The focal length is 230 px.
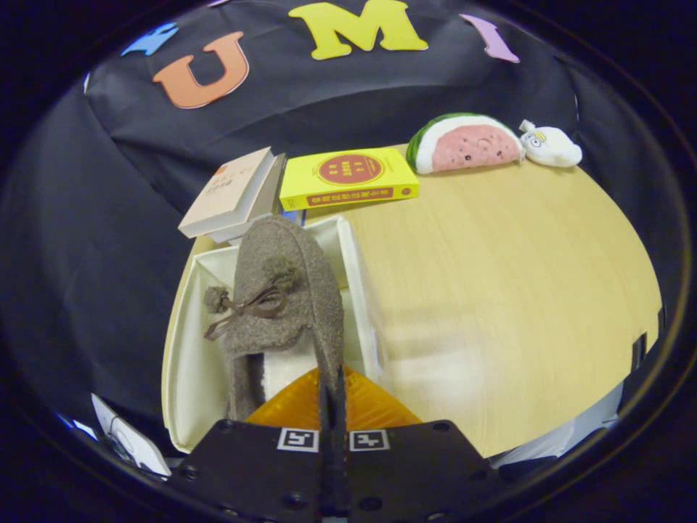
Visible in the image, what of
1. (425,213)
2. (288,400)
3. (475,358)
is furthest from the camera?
(425,213)

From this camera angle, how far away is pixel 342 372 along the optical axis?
0.12 m

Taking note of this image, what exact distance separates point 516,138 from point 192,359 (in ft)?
2.51

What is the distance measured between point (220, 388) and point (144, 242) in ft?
2.59

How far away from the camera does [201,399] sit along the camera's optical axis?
0.16 m

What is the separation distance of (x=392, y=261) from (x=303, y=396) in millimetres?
290

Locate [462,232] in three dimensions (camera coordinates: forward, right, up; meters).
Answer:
(0.368, 0.196, 0.059)

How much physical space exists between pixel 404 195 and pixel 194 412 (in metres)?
0.50

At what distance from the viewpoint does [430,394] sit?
0.23m

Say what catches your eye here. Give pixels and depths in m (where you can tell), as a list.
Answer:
- yellow book [348, 178]: 0.428 m
- wooden table [511, 291]: 0.283 m
- grey-brown felt shoe [282, 291]
- open storage box [191, 349]: 0.182 m
- pale book [231, 192]: 0.408 m
- watermelon-slice plush [467, 143]: 0.391 m

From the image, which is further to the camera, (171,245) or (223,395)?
(171,245)

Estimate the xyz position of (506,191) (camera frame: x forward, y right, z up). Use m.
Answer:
(0.404, 0.347, 0.178)

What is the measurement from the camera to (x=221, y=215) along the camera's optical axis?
0.37 metres

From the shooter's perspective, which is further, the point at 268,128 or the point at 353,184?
the point at 268,128

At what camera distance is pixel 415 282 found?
33.2 cm

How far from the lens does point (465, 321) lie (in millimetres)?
277

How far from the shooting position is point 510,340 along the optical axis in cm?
24.0

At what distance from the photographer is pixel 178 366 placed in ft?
0.51
